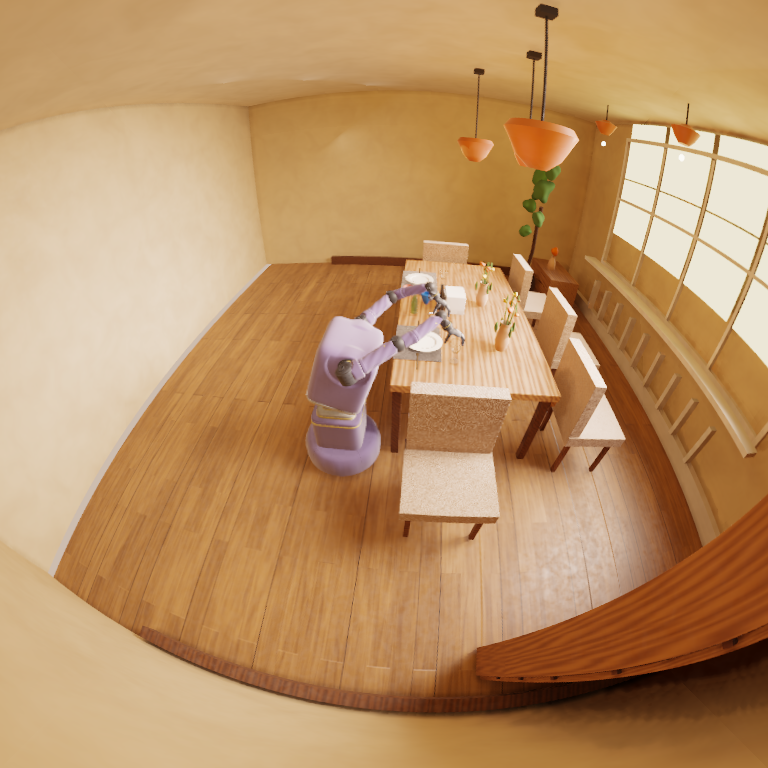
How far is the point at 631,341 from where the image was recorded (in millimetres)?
3329

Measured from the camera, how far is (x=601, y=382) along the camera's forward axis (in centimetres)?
173.5

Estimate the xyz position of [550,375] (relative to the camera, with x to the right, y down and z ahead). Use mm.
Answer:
(1156, -59, 2092)

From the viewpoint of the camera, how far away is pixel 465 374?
82.37 inches

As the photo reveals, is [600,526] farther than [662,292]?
No

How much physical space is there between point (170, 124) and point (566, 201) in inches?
227.51

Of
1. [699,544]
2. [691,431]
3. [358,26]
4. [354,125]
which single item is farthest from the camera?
[354,125]

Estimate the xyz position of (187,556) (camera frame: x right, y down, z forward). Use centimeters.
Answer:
(-136.1, 119.5, 178.5)

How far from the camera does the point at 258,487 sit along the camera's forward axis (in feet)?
7.42

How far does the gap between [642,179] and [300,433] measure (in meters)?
4.70

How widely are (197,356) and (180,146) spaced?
2619 millimetres

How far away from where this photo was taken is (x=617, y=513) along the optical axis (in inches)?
78.60

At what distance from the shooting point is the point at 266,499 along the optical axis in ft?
7.18

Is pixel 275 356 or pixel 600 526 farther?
pixel 275 356

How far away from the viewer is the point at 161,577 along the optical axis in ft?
5.35

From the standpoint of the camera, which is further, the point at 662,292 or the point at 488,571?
the point at 662,292

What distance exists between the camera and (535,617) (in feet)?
4.99

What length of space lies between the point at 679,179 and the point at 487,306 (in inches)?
103.58

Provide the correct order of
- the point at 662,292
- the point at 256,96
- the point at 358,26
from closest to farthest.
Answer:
the point at 358,26, the point at 662,292, the point at 256,96

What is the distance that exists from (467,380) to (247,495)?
1.76 metres

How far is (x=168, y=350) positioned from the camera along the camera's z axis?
10.735ft

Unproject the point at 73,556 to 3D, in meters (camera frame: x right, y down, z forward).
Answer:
(-2.518, 1.399, 1.551)

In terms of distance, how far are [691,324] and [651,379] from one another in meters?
0.77
